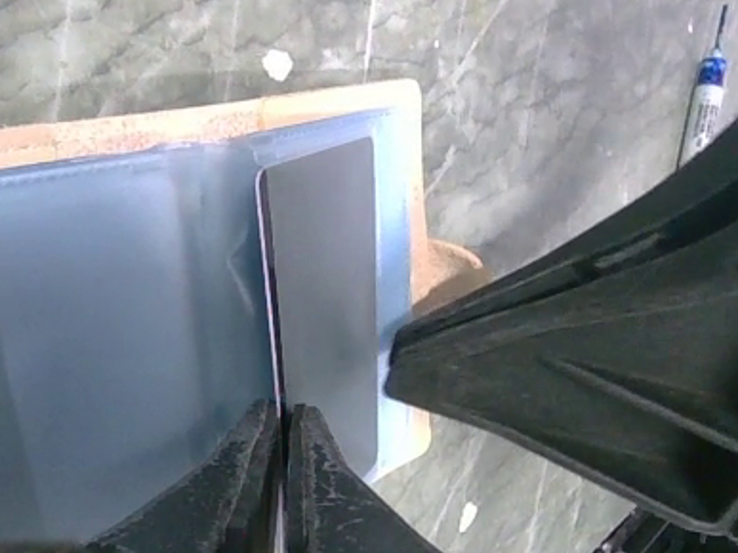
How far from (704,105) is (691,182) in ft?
0.622

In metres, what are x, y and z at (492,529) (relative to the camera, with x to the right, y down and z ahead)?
(0.044, 0.089, 0.260)

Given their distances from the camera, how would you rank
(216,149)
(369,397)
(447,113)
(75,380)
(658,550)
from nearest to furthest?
(75,380), (216,149), (369,397), (447,113), (658,550)

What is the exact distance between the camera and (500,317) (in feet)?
0.530

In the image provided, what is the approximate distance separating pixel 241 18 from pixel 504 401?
0.099 m

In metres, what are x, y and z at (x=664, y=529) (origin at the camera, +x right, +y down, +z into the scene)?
(0.145, 0.124, 0.367)

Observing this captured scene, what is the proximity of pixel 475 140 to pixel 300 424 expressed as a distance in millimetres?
118

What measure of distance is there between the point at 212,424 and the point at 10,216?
0.056 metres

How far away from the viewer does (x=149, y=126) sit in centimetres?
14.1

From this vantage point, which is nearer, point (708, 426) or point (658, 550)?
point (708, 426)

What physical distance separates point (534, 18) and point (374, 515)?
187 mm

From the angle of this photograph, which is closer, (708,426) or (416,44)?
(708,426)

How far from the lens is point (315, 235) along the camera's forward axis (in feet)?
0.527

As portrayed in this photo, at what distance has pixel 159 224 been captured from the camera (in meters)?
0.136

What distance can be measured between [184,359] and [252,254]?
0.026 m

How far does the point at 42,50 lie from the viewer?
125mm

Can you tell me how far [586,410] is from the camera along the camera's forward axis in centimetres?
16.6

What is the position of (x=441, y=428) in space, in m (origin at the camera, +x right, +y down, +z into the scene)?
(0.022, 0.047, 0.228)

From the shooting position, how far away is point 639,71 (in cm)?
29.1

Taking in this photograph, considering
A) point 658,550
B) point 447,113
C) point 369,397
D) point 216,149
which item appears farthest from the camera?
point 658,550

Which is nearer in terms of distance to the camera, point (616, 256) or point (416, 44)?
point (616, 256)

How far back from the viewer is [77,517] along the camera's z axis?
126mm

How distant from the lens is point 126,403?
132 mm
